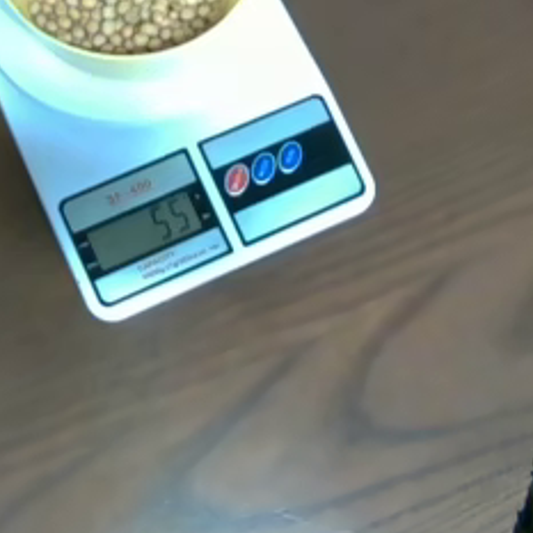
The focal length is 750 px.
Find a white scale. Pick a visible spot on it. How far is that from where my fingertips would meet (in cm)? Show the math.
Where the fingertips would meet: at (163, 520), depth: about 9.5 cm
White scale: at (197, 165), depth: about 35.8 cm
Forward = object depth - fingertip depth = 35.8 - 9.5 = 26.3 cm
Right of the fingertips: about 1.4 cm
Down from the fingertips: about -7.8 cm
Total distance = sqrt(forward^2 + right^2 + down^2) = sqrt(26.3^2 + 1.4^2 + (-7.8)^2) = 27.5 cm
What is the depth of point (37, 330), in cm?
35.7
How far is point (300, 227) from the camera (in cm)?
35.8
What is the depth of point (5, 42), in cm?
33.2
